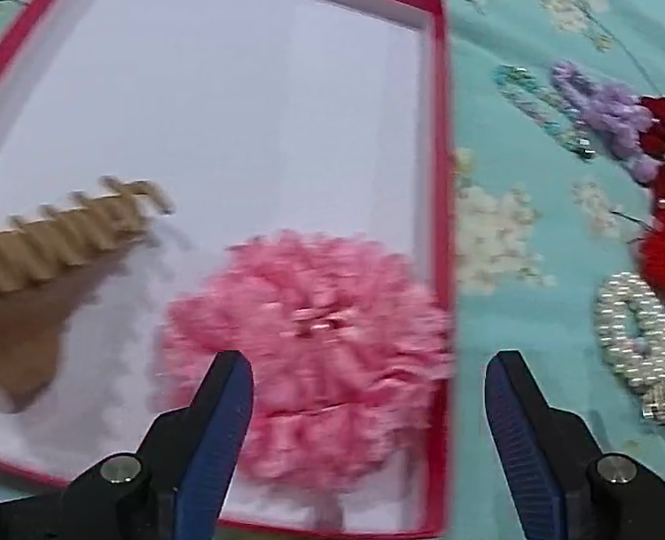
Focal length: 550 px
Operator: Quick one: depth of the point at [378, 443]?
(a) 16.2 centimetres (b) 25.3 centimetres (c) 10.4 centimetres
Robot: a
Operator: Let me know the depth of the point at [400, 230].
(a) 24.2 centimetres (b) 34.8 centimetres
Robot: a
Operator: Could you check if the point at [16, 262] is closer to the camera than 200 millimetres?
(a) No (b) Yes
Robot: b
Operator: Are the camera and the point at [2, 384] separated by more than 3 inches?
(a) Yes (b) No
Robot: a
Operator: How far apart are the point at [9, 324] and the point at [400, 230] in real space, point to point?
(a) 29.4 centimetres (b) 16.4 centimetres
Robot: b
